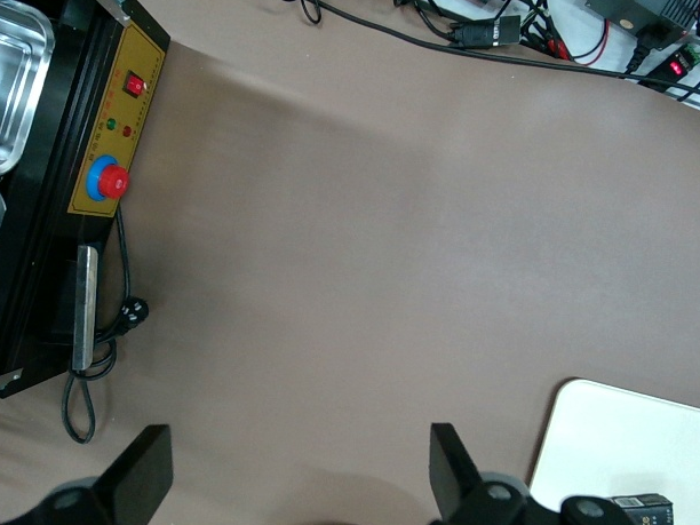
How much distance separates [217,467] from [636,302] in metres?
0.612

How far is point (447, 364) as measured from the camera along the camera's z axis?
59.3cm

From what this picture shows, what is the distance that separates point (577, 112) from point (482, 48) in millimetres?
152

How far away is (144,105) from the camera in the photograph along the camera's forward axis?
0.539 meters

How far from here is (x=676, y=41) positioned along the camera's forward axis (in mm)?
548

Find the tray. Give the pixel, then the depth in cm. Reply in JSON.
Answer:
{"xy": [625, 439], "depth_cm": 60.3}

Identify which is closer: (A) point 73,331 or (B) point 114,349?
(A) point 73,331

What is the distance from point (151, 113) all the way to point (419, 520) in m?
0.652

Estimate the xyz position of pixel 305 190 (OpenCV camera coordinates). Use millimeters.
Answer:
(-57, -93, 579)

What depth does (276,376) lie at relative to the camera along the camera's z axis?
0.589 m

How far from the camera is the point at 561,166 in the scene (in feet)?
1.917

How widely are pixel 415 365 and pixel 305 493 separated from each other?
9.14 inches

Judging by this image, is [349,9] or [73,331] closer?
[73,331]

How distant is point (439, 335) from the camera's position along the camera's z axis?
59.1cm

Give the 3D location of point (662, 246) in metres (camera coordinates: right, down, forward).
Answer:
(0.424, -0.022, 0.596)

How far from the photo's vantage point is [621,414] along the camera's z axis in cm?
60.0

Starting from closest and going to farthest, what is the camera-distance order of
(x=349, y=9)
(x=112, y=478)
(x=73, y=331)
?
(x=112, y=478), (x=73, y=331), (x=349, y=9)

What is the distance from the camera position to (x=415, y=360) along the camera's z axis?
1.941 feet
